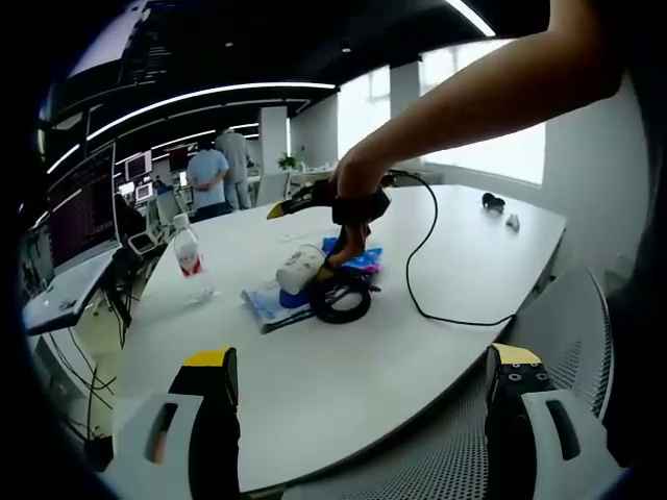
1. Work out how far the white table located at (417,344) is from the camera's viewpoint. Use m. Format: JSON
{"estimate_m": 0.288}
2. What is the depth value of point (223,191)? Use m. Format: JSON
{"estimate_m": 2.187}
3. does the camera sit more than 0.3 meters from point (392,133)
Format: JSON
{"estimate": false}
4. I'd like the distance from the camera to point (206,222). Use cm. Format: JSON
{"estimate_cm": 94.1}
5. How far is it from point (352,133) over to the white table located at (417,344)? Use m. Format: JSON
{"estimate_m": 4.582}
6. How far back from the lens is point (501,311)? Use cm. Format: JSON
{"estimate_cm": 32.8}
